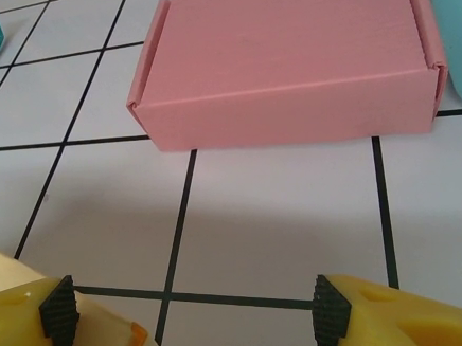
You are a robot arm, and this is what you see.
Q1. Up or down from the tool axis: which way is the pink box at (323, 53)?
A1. Up.

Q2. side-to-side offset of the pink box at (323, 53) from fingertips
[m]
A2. Right: 0.066 metres.

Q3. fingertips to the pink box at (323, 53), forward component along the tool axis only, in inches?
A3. 5.4 inches.

